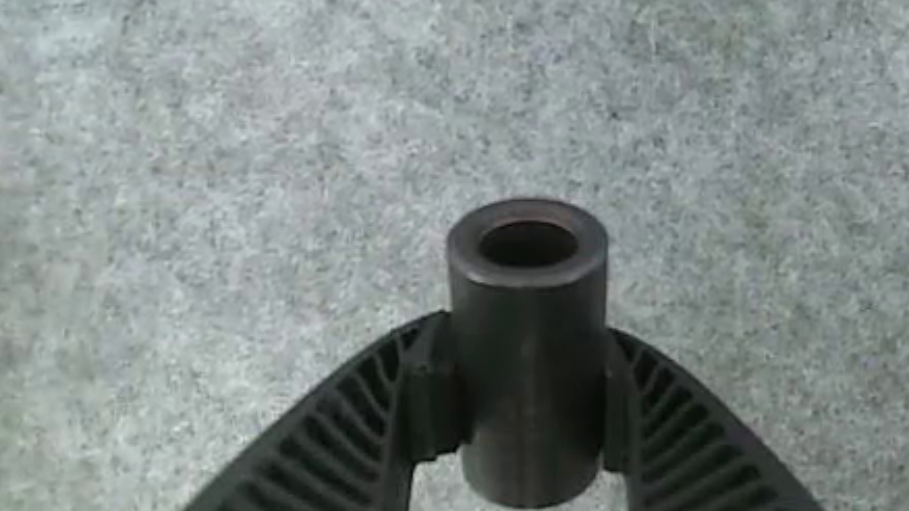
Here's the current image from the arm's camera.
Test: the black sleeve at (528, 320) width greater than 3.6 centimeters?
No

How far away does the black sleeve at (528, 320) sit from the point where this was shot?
Depth: 11.3 centimeters.

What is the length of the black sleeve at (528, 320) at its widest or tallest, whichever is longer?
About 4.2 centimeters, I think.

